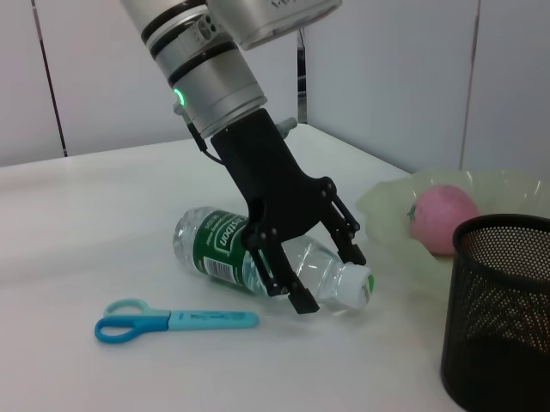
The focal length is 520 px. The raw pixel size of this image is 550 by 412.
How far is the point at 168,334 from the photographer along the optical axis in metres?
0.398

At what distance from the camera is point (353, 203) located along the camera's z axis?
62.0cm

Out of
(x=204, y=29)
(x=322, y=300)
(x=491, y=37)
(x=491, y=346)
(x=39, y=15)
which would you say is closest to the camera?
(x=491, y=346)

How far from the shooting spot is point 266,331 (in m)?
0.399

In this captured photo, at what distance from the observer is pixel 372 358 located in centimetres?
36.9

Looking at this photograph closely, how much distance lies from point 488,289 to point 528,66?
308 mm

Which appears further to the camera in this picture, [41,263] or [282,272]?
[41,263]

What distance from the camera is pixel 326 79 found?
0.856m

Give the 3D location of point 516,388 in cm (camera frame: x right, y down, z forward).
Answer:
(13.3, 10.3, 29.7)

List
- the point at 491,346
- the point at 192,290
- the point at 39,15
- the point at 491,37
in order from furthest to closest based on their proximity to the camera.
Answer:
the point at 39,15
the point at 491,37
the point at 192,290
the point at 491,346

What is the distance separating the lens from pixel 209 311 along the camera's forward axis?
1.356ft

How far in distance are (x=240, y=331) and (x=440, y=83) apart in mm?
391

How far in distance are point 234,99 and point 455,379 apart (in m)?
0.226

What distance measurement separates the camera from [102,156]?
0.805 m

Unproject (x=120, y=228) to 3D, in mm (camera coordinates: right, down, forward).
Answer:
(-175, 24, 572)

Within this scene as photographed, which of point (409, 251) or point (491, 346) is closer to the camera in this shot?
point (491, 346)

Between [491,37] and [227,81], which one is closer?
[227,81]

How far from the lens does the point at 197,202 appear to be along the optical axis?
633 mm

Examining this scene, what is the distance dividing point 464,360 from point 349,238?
0.123m

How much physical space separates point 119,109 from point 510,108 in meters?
0.575

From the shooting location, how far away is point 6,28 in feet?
2.380

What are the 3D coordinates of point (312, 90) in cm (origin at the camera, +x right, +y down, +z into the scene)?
(5.5, -20.3, 90.7)

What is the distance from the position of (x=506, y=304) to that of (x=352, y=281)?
0.126 meters
